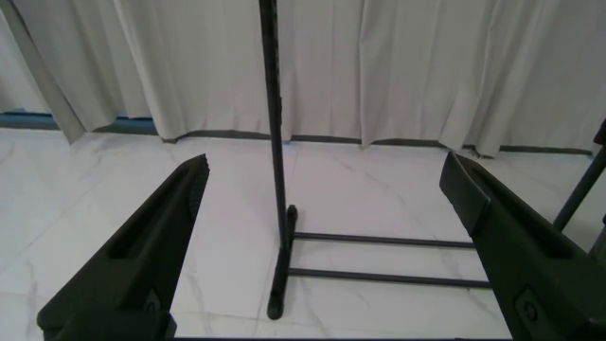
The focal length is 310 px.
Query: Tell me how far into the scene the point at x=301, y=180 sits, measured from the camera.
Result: That's 1.280 m.
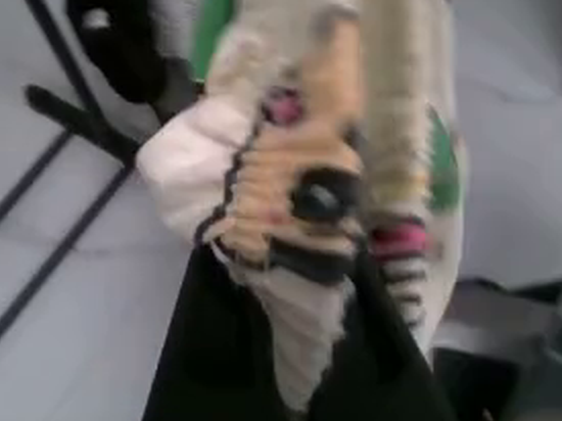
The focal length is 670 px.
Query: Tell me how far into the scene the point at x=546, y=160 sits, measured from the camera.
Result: That's 1.096 m.
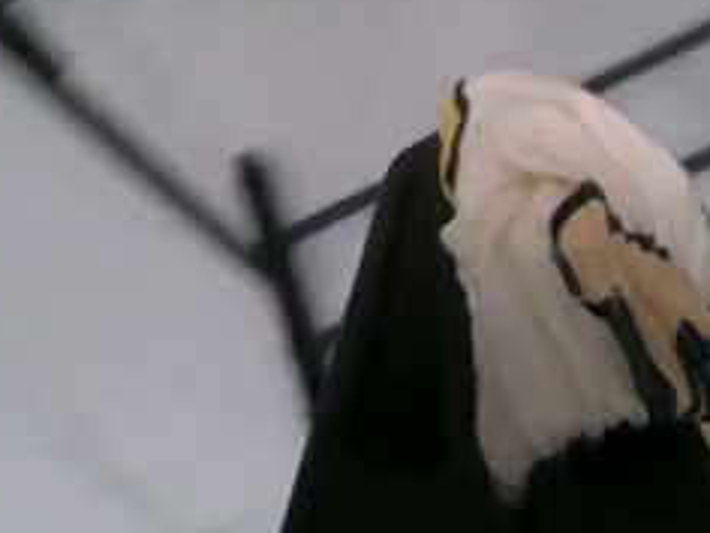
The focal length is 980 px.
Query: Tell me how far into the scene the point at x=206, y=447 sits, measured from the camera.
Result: That's 1.093 m.
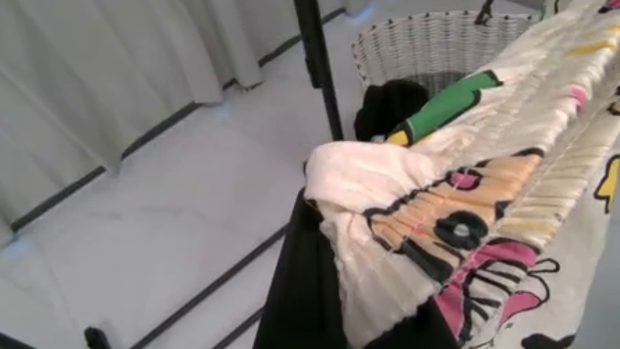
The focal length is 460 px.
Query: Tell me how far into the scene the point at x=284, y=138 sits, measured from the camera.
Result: That's 1.437 m.
